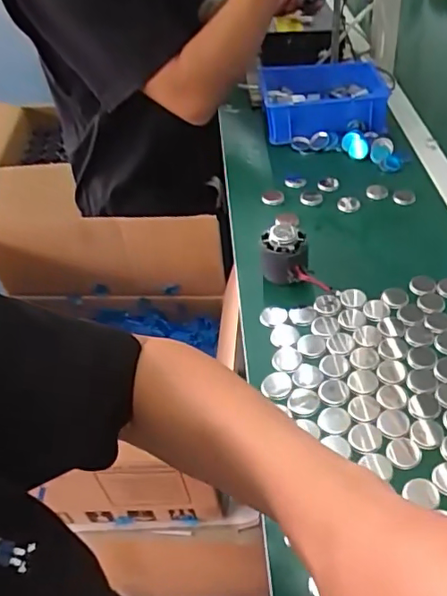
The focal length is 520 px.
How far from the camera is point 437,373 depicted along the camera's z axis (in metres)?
0.490

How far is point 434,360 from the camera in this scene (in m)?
0.504

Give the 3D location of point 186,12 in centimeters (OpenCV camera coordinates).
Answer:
(-5.1, -50.4, 103.2)

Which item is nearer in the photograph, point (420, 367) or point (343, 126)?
point (420, 367)

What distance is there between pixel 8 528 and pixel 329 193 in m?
0.610

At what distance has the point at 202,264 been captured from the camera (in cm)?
90.1

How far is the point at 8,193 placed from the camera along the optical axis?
1798 millimetres

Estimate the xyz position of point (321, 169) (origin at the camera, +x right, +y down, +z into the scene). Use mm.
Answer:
(163, -203, 851)

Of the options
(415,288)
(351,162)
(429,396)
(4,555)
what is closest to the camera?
(4,555)

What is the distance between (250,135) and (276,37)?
255 millimetres

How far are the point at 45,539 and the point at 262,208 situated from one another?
0.562 meters

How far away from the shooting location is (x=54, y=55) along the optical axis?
0.944 metres

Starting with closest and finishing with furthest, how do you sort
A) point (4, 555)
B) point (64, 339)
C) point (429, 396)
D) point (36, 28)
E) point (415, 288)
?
point (4, 555), point (64, 339), point (429, 396), point (415, 288), point (36, 28)

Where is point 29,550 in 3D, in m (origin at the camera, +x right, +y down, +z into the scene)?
(-0.097, 0.132, 0.283)

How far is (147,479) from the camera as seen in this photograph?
75.5 centimetres

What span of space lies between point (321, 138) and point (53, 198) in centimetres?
114.7

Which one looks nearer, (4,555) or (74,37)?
(4,555)

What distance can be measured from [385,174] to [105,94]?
0.453 metres

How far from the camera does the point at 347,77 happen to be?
3.079 ft

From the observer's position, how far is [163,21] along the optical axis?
928 millimetres

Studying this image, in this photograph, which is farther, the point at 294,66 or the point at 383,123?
the point at 294,66

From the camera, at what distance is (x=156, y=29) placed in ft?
2.937

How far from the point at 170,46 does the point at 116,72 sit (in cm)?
9.0
